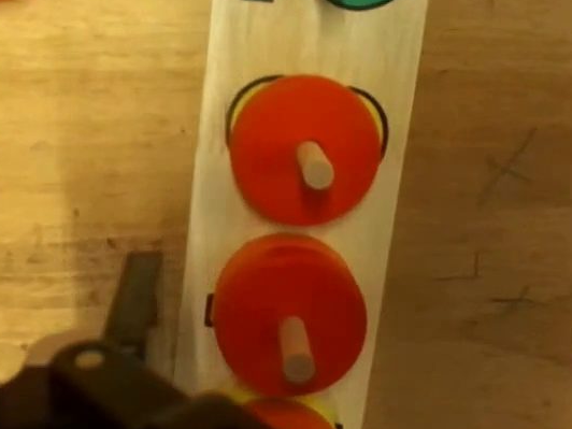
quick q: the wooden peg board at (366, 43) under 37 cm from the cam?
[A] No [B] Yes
B

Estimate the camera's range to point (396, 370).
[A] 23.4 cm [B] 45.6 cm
A

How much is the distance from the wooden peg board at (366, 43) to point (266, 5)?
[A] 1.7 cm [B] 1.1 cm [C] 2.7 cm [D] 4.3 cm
C

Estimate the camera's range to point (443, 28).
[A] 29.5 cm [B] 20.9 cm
B

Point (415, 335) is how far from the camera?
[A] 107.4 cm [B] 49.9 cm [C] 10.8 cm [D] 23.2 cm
D

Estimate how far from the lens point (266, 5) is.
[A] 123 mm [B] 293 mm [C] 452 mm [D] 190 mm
D

